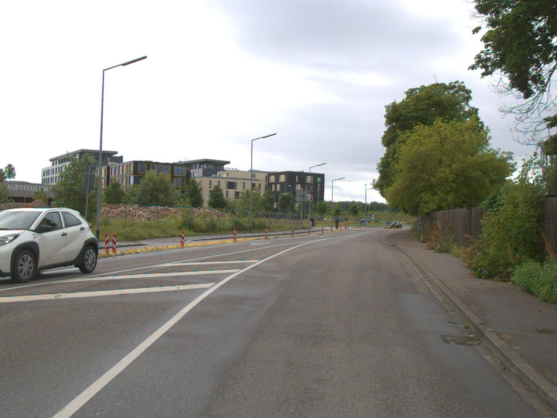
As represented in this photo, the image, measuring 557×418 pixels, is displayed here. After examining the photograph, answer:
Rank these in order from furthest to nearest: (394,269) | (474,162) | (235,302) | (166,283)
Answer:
(474,162) → (394,269) → (166,283) → (235,302)

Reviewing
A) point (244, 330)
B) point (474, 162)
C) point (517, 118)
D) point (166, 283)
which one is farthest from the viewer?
point (474, 162)

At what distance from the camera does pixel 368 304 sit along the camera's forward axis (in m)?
10.7

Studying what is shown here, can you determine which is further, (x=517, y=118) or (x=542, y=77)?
(x=542, y=77)

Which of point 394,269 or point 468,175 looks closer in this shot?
point 394,269

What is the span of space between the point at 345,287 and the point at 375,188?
1580 inches

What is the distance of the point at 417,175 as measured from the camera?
43.3 m

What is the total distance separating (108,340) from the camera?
6.74 m

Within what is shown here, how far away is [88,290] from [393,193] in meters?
32.7

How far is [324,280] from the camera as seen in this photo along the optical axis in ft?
47.2

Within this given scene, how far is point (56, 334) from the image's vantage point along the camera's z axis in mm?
6916

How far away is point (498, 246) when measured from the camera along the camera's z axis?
565 inches

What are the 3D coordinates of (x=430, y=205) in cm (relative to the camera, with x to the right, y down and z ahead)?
(998, -20, 3871)

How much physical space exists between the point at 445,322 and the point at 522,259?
20.7 feet

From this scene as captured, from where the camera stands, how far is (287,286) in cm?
1292

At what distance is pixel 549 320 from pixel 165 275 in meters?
8.40

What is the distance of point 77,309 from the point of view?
8697 mm

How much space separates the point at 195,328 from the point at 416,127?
39600 mm

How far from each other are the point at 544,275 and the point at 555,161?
2.35 meters

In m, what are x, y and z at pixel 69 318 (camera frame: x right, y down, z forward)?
(-2.84, 1.42, 7.95)

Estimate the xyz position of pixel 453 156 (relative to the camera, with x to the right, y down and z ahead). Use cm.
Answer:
(1223, -347, 4134)

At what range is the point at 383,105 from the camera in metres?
50.6

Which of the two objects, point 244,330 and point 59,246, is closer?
point 244,330
